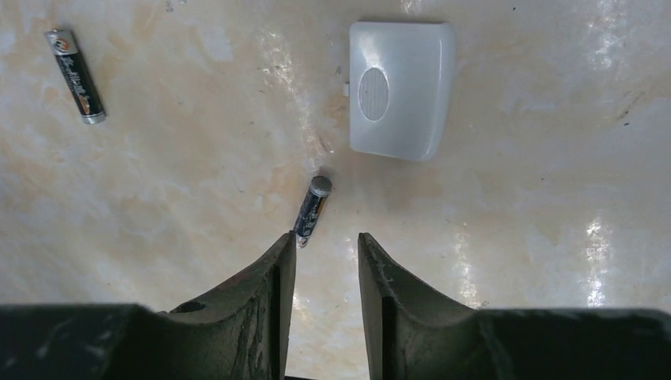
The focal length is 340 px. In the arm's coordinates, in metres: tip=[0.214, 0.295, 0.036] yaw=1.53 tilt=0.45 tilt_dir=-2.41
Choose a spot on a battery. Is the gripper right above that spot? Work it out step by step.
Battery: at (68, 55)
Going straight down, the gripper lands at: (341, 211)
Error right in the picture ≈ -0.127 m
Error up in the picture ≈ 0.067 m
Picture right, in the arm's axes = (cos(yaw), sin(yaw)) = (cos(1.53), sin(1.53)) = (0.041, 0.999)
Picture up, in the arm's axes = (-sin(yaw), cos(yaw)) = (-0.999, 0.041)
Move = error right × picture right + error up × picture up = -0.127 × (0.041, 0.999) + 0.067 × (-0.999, 0.041) = (-0.072, -0.124) m
New position = tip + move = (0.214, 0.295) + (-0.072, -0.124) = (0.142, 0.171) m
Distance to move = √((-0.072)² + (-0.124)²) = 0.143 m
Lined up (within 0.02 m)? 0.143 ≥ 0.02, so no
